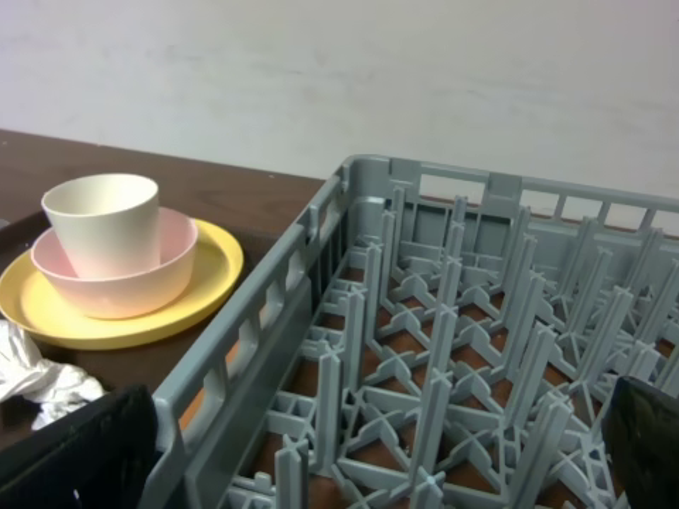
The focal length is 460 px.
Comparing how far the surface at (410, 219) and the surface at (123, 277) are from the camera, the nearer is the surface at (123, 277).
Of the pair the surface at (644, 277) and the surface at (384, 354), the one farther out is the surface at (644, 277).
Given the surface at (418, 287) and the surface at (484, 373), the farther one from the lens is the surface at (418, 287).
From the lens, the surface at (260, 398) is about 26.6cm away.
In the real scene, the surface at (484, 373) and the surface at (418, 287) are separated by 10.6cm, point to point.
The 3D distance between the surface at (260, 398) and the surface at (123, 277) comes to 14.1cm.
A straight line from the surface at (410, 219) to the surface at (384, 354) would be 15.7cm long.
